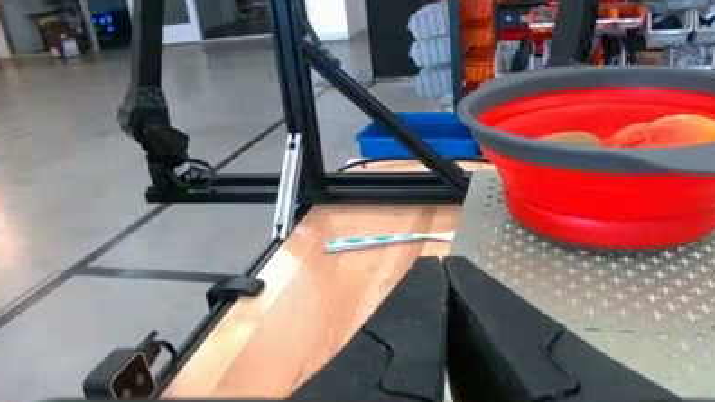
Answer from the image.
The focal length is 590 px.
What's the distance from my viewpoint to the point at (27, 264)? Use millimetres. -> 2731 millimetres
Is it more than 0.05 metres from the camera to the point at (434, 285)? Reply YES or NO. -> YES
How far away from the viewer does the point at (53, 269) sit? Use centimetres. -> 263.9 centimetres
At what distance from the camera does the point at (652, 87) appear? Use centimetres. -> 42.4 centimetres
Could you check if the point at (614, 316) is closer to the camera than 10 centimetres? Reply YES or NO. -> NO
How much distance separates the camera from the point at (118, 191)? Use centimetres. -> 346.2 centimetres
